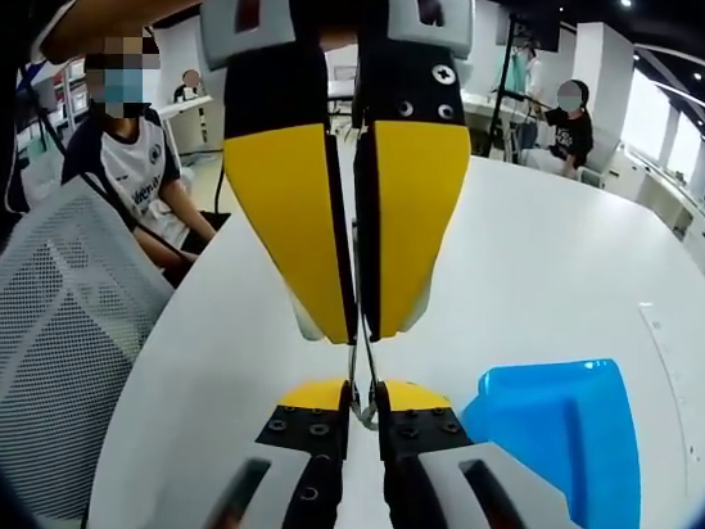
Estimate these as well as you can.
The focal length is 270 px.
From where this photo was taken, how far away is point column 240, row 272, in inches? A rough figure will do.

10 inches

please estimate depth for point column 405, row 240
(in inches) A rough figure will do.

2 inches

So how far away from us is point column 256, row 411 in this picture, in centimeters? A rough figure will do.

16 centimeters

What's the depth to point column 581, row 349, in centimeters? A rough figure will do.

18 centimeters

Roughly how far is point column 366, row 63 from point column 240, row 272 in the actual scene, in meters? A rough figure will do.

0.25 meters

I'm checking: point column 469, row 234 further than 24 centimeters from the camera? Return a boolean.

True

